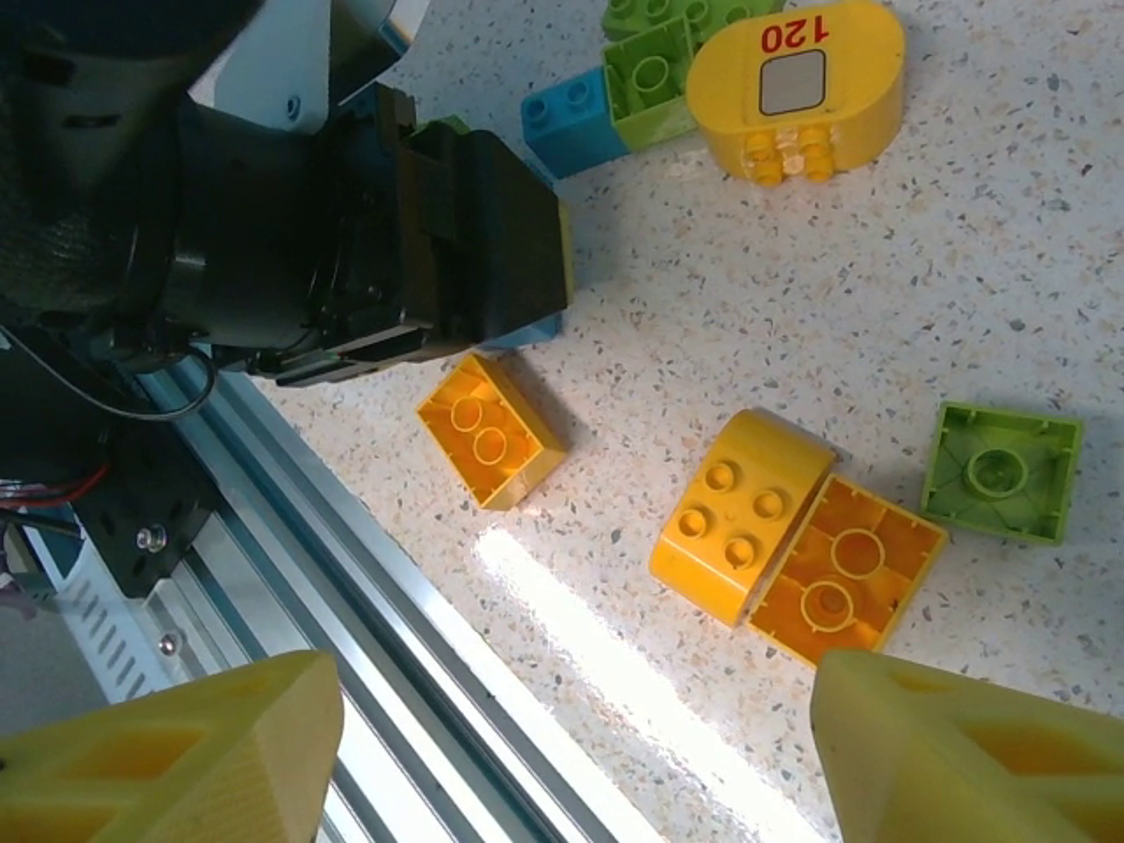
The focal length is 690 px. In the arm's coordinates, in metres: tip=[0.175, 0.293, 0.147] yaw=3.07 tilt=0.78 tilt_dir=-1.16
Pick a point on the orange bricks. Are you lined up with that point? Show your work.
Orange bricks: pixel (738, 510)
Going straight down, the gripper lands at: (747, 623)
Offset right in the image: about 0.002 m
Offset up in the image: about 0.033 m
Image right, in the arm's axes = (cos(yaw), sin(yaw)) = (cos(3.07), sin(3.07)) = (-0.997, 0.072)
Image up, in the arm's axes = (-sin(yaw), cos(yaw)) = (-0.072, -0.997)
Move = offset right * image right + offset up * image up = 0.002 * (-0.997, 0.072) + 0.033 * (-0.072, -0.997) = (-0.004, -0.033) m
New position = tip + move = (0.175, 0.293) + (-0.004, -0.033) = (0.171, 0.260) m
Distance to move = sqrt((-0.004)^2 + (-0.033)^2) = 0.033 m
Lined up (within 0.02 m)? 0.033 >= 0.02, so no
